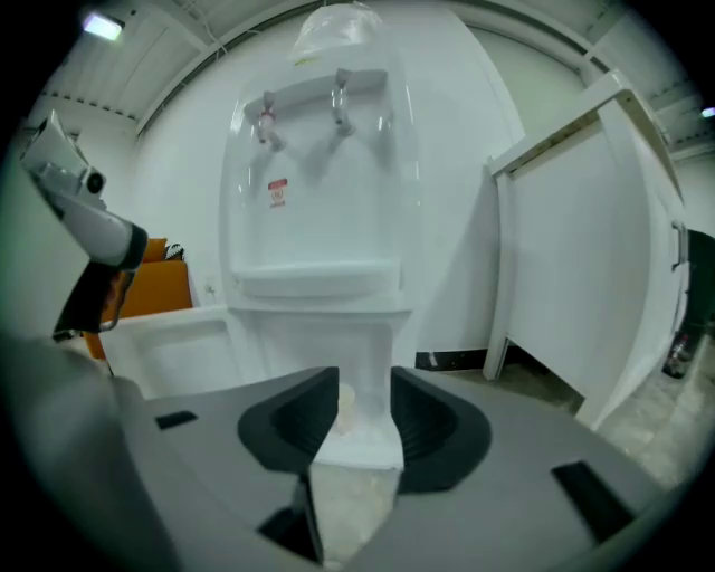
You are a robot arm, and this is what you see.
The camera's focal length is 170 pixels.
Q1. Work out how far the small pale cup located at (344, 408) is from the camera's viewpoint. (in m) Tell me briefly.
A1. In camera coordinates, the small pale cup located at (344, 408) has a depth of 0.321 m.

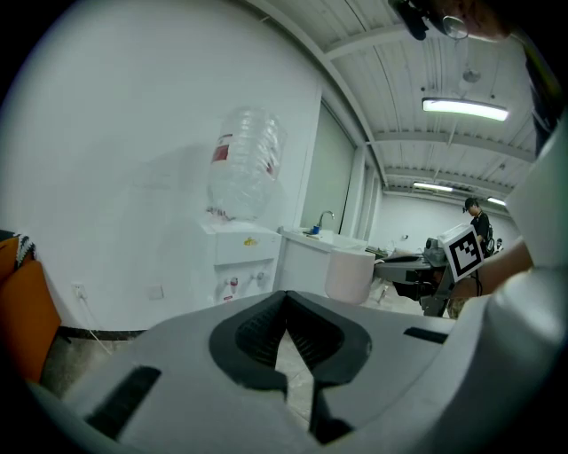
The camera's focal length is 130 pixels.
Q2. Work out how far pixel (394, 180) is from the camera's viewpoint. (in m) Tell me briefly.
A2. In camera coordinates, pixel (394, 180) has a depth of 3.626 m.

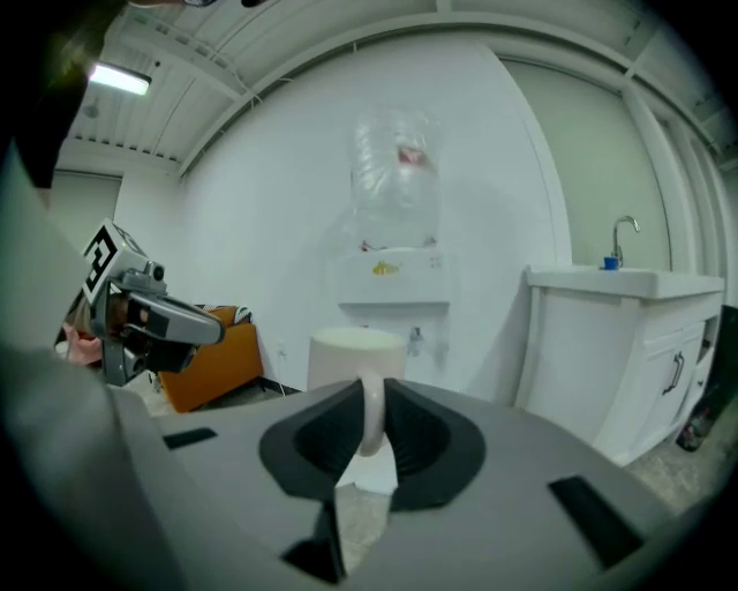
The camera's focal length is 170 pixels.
Q3. Work out how far the handle located at (373, 414) is from the camera's viewpoint. (in m) Tell me briefly.
A3. In camera coordinates, the handle located at (373, 414) has a depth of 0.100 m.

